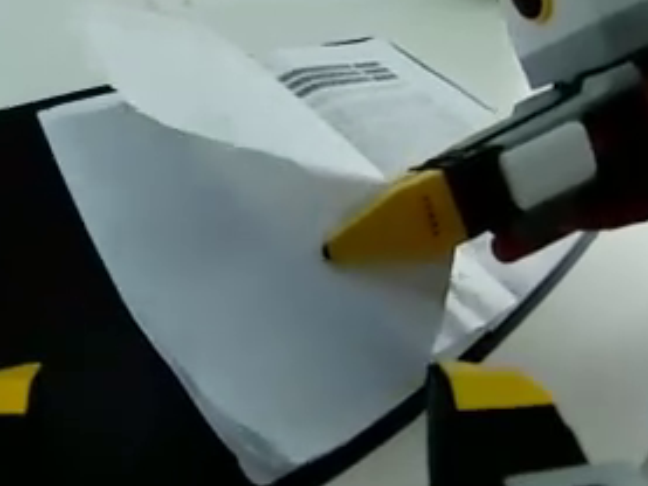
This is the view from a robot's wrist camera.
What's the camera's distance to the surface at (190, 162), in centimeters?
roughly 30.4 cm

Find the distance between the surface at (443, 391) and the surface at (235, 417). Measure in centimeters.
roughly 12.2 cm

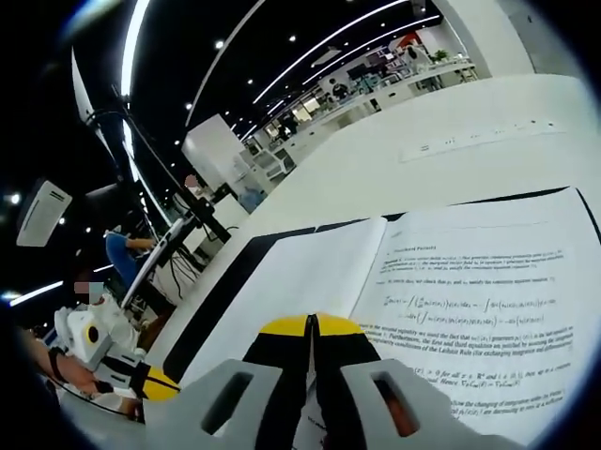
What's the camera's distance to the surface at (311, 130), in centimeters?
roughly 240.6 cm

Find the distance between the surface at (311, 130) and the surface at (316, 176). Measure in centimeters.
roughly 228.5 cm

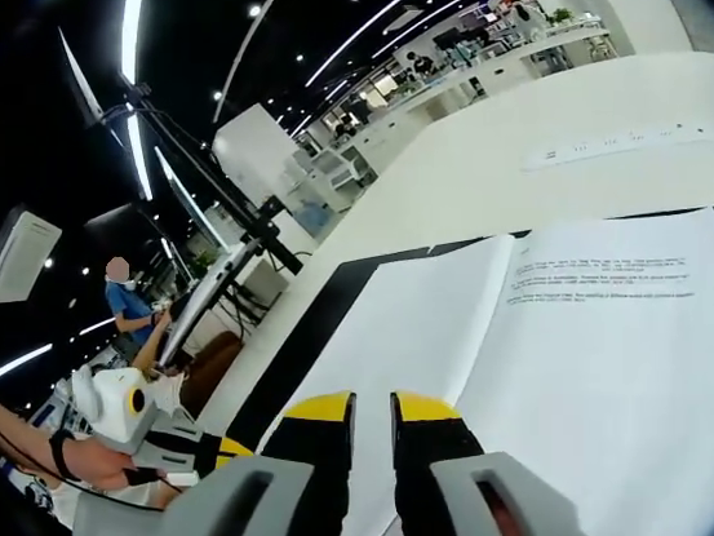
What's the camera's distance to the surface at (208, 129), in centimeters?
roughly 373.7 cm

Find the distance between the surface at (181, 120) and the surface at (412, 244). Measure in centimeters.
roughly 439.0 cm

